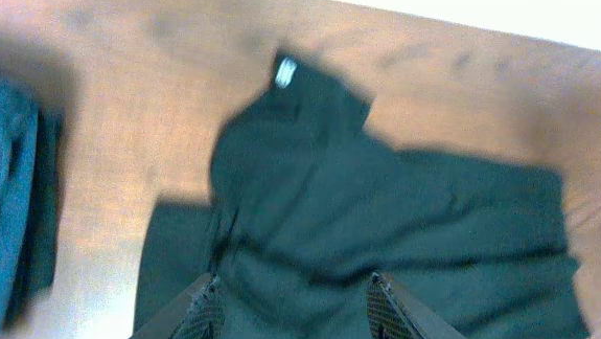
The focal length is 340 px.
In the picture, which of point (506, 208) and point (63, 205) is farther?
point (506, 208)

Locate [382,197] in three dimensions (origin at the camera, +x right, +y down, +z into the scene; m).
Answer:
(0.111, 0.038, 0.464)

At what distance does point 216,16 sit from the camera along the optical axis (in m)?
0.437

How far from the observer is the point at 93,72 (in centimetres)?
37.9

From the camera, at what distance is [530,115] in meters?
0.583

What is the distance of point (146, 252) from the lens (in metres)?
0.363

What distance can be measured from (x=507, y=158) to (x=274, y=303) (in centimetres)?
43.5

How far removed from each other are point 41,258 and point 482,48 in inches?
26.73

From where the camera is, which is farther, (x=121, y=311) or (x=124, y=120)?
(x=124, y=120)

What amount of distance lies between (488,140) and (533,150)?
3.84 inches

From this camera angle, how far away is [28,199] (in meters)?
0.276

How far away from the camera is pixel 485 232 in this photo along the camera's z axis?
1.674ft

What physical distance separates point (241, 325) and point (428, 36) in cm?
49.9

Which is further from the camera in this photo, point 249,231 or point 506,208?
point 506,208

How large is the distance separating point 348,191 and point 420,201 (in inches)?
4.48

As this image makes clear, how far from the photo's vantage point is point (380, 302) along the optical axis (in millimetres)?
85

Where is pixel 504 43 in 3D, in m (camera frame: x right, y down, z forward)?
(0.358, -0.222, 0.595)

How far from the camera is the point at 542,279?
1.734ft

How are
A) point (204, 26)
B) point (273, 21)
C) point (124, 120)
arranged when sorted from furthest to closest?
point (273, 21)
point (204, 26)
point (124, 120)

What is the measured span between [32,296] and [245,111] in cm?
29.0

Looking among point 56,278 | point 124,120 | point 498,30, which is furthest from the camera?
point 498,30

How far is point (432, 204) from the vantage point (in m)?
0.489

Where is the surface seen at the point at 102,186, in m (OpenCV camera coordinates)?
(-0.213, 0.019, 0.362)
